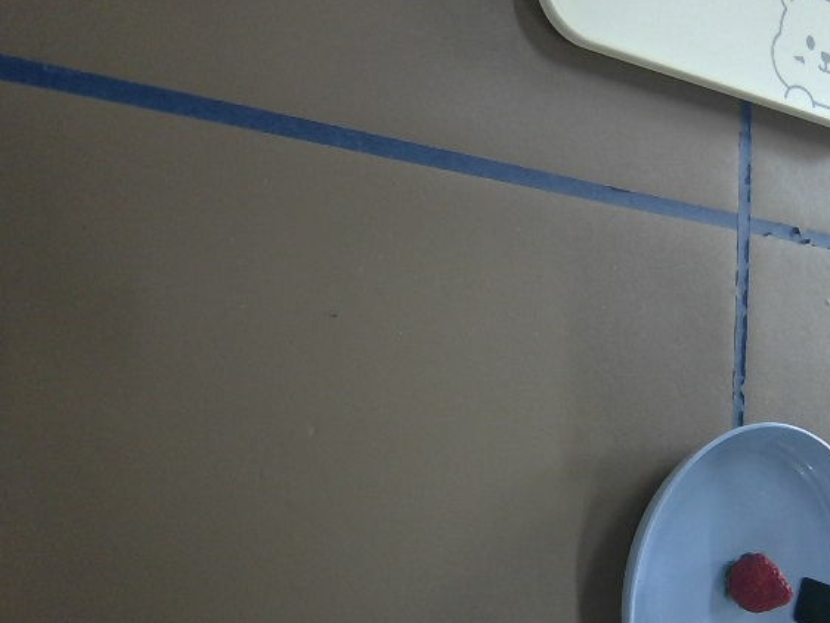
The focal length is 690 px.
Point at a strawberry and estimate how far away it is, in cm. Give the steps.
Location: (756, 583)
Edge pixels: (735, 601), (779, 568)
Size in the image = √((779 - 735)² + (601 - 568)²) = 55 px
Real size ≈ 3.1 cm
Distance from the camera = focal length · real size / size in the image = 690 · 3.1 / 55 = 38.9 cm
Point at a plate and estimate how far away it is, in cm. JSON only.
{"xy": [770, 490], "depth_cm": 42.4}
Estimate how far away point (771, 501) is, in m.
0.42
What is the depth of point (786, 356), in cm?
44.1
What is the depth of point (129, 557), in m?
0.28
